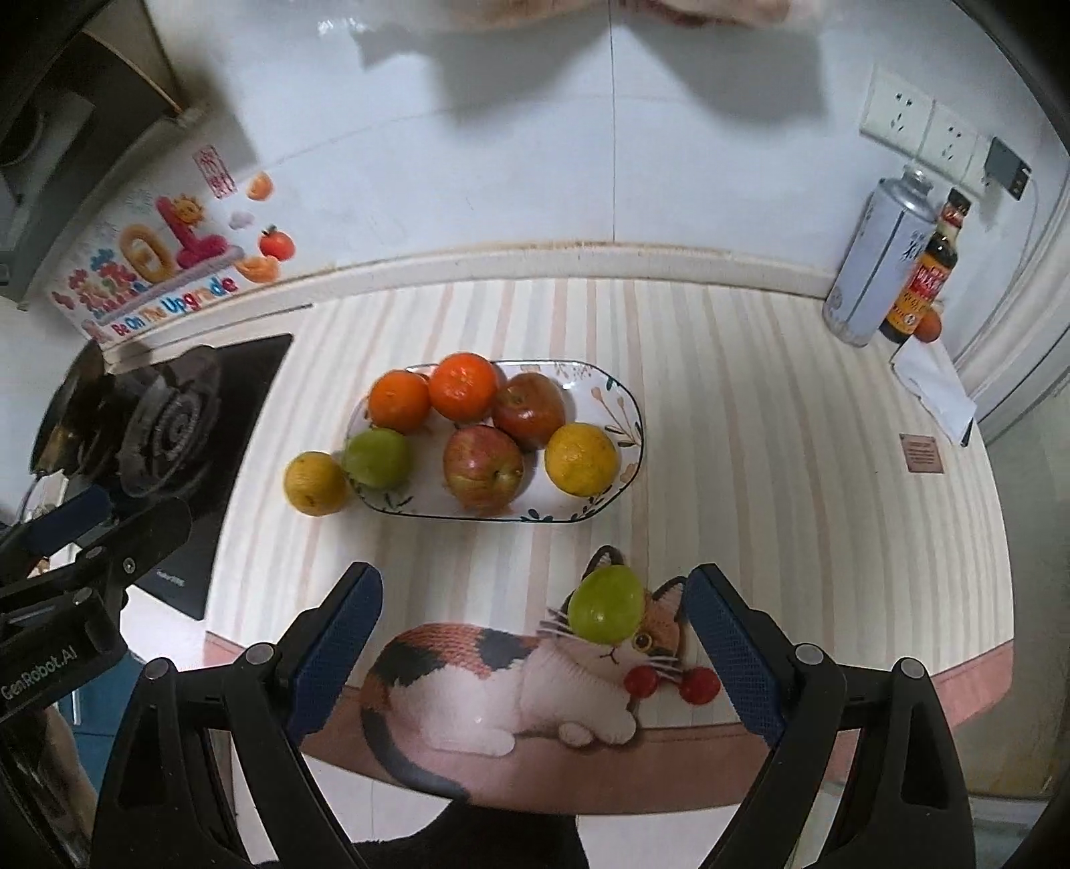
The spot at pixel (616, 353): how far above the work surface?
0.0cm
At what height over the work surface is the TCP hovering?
20.6cm
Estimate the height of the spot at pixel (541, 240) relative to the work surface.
4.9cm
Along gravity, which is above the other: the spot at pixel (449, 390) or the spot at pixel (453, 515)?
the spot at pixel (449, 390)
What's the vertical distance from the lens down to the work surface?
33.7cm
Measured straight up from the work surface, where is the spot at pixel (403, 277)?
2.0cm
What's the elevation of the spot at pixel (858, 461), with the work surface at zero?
0.0cm
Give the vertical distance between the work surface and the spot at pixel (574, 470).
5.4cm
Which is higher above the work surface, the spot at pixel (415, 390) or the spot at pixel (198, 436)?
the spot at pixel (415, 390)
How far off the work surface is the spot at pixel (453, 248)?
4.7cm
